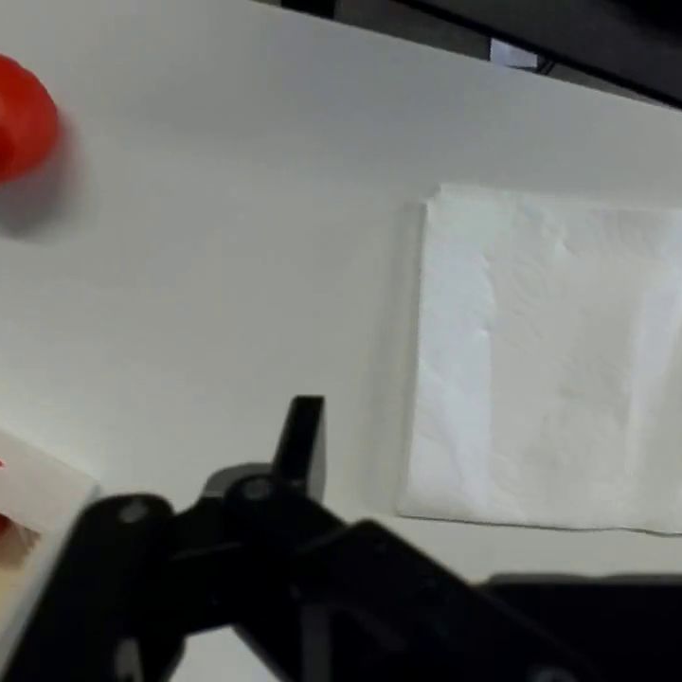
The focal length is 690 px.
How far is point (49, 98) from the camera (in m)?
0.317
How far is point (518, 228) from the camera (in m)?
0.368
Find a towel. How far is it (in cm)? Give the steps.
Position in the image: (582, 379)
Endpoints: (636, 530), (670, 210)
Apparent size = √((670 − 636)² + (530 − 210)²) = 322 px
True size ≈ 18.2 cm
Distance = focal length × true size / apparent size = 690 × 18.2 / 322 = 39.0 cm
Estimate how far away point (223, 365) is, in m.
0.366
